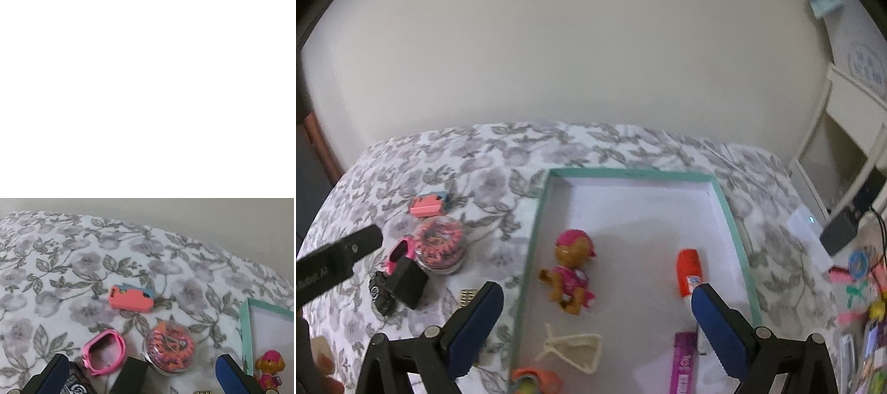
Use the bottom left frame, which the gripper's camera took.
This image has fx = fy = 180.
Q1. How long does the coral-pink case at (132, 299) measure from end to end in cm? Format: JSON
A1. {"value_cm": 7.2}

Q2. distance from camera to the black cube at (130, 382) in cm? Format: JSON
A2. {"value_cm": 18.1}

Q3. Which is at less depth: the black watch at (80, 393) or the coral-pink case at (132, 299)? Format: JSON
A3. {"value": "black watch"}

